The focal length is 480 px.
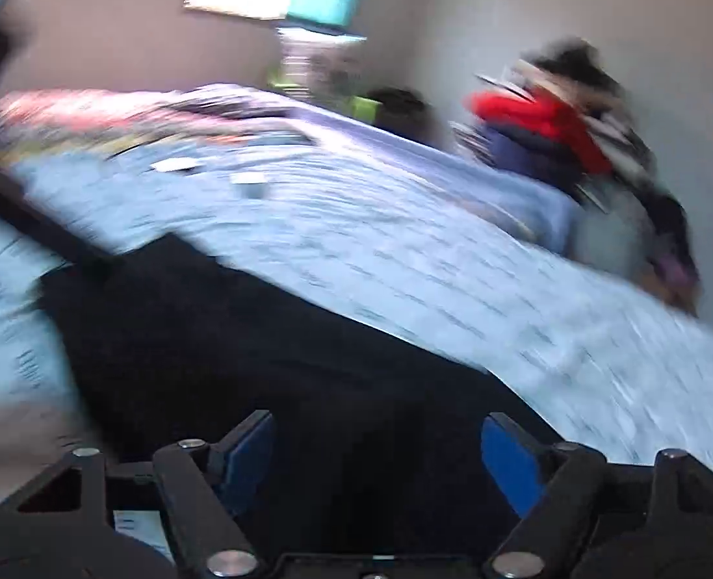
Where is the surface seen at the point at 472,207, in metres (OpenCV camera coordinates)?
(0.246, -0.176, 1.005)

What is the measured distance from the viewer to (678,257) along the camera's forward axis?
1.926m

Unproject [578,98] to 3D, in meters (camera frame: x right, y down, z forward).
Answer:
(1.005, -0.890, 1.938)

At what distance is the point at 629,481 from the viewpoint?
0.240 ft

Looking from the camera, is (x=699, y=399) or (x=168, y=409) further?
(x=699, y=399)

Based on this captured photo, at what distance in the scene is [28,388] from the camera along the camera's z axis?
22.3 centimetres

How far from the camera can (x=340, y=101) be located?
2.465 metres

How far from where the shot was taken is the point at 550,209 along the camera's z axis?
1173mm

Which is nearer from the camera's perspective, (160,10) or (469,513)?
(469,513)

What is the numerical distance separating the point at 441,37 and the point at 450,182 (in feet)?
6.691

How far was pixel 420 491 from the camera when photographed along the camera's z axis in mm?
228

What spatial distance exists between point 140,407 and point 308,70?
2.420 m

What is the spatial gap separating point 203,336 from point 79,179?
0.383 meters

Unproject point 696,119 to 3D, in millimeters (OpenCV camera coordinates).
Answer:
(1699, -888, 1902)

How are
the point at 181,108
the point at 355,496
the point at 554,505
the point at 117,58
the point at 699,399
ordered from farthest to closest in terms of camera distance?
the point at 117,58, the point at 181,108, the point at 699,399, the point at 355,496, the point at 554,505

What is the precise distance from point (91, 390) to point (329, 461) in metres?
0.137

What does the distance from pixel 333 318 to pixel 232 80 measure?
2.284m

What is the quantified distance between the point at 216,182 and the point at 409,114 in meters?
2.431

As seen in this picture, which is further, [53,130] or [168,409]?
[53,130]

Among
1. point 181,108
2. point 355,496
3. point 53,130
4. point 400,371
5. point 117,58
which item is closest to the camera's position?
point 355,496

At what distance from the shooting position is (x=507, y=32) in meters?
2.495

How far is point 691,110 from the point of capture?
6.265 ft

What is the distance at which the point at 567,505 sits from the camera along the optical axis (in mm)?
66
